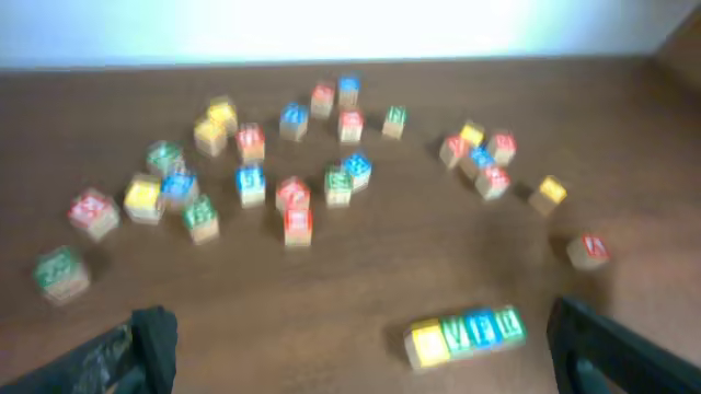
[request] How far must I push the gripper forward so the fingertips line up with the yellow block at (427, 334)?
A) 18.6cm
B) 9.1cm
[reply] A
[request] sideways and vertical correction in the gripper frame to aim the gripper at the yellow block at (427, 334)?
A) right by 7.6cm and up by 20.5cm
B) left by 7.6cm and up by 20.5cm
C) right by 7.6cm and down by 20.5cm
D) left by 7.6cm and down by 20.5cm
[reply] C
